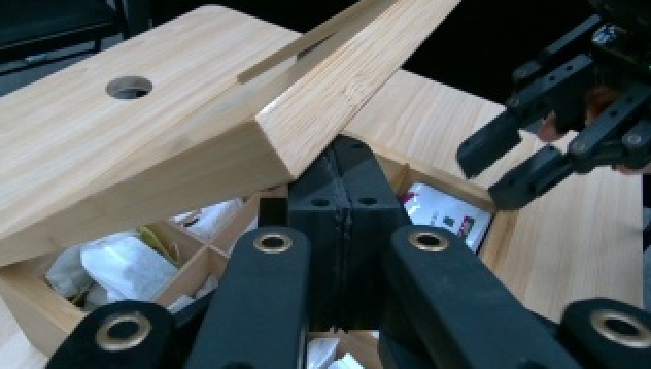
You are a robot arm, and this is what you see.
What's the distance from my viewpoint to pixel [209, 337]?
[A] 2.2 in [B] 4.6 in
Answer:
[A]
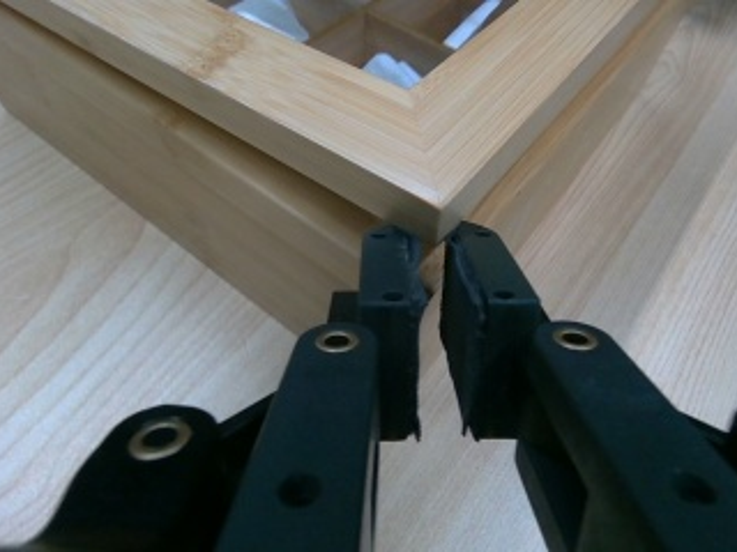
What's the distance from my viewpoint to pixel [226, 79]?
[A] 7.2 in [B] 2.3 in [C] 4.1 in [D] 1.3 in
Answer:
[C]
